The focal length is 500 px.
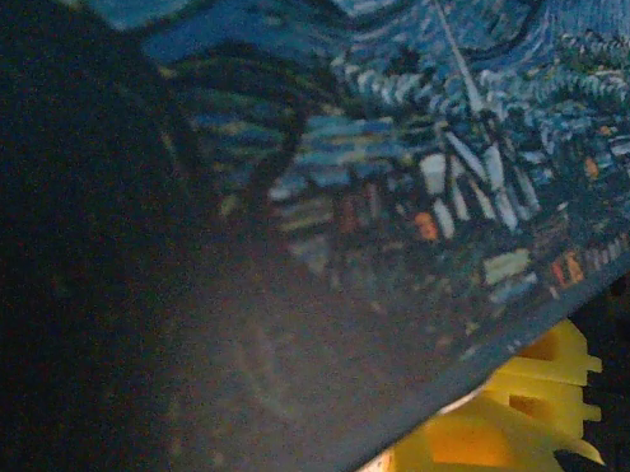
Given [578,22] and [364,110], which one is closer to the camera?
[364,110]

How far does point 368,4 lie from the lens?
5.9 centimetres

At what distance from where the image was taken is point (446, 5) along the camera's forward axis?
6.5 cm

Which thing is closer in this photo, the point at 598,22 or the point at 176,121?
the point at 176,121

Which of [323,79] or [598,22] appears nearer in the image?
[323,79]

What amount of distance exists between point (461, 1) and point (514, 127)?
1.9 centimetres

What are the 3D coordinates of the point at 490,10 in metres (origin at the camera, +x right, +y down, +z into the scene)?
(0.025, -0.032, 0.069)

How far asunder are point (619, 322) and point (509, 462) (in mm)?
85

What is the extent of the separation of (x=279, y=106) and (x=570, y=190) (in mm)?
45

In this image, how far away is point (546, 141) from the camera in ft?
0.226

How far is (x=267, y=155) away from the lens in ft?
0.164

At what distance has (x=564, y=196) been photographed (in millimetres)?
69

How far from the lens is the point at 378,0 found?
6.0 cm

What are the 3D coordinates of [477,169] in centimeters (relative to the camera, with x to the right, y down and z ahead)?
(2.1, -0.8, 6.2)

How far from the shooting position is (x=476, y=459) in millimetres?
70

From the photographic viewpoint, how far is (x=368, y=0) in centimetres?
5.9

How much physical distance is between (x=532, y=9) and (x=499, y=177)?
0.030m

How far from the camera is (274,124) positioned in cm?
5.1

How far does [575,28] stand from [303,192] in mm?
59

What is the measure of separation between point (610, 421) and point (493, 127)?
8.7 cm

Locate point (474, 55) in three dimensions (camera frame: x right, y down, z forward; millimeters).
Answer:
(22, -25, 66)
